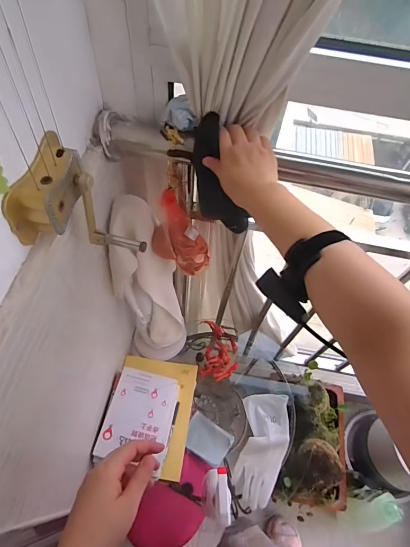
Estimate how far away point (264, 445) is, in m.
0.868
